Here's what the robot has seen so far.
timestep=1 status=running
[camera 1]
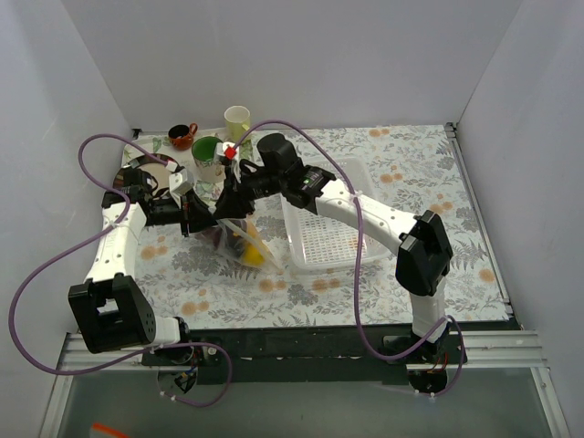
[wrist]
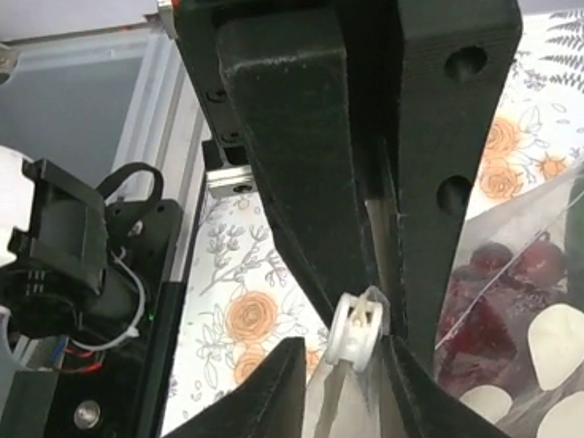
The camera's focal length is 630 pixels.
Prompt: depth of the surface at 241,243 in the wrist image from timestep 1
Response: 48.2 cm

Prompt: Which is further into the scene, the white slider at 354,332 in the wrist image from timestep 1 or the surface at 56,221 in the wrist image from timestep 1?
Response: The surface at 56,221 in the wrist image from timestep 1

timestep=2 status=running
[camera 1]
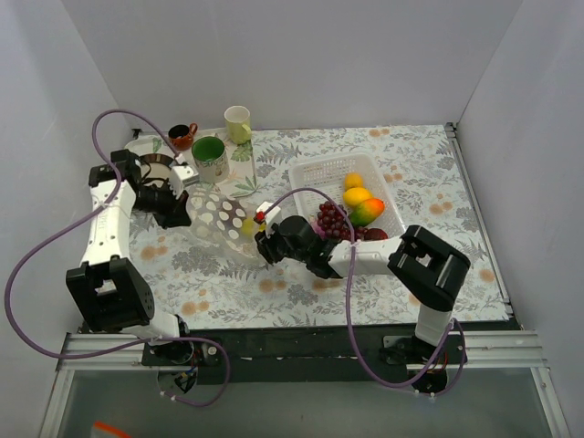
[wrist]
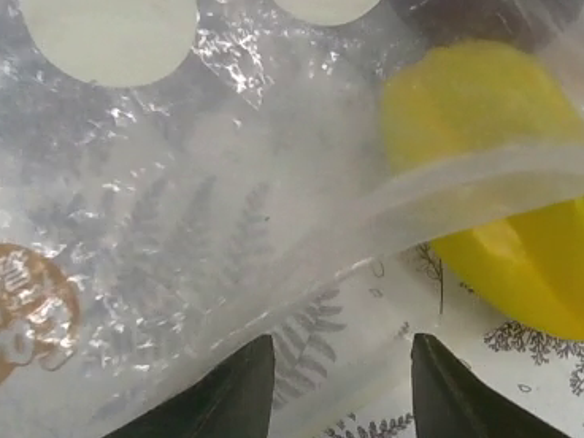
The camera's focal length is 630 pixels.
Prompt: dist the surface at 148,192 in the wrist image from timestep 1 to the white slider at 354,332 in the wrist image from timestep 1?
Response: 42.2 cm

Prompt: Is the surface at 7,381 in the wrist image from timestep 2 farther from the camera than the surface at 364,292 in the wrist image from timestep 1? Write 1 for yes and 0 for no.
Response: 1

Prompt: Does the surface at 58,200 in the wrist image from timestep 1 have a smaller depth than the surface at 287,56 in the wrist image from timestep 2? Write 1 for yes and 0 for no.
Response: 0

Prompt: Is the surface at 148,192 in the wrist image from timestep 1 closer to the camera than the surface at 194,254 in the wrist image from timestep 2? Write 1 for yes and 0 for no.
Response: 0

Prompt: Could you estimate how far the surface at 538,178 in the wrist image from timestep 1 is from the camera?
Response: 43.4 cm

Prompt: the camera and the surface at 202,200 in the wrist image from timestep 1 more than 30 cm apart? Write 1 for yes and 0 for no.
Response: 1

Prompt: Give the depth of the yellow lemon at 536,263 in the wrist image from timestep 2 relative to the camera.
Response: 17.2 cm

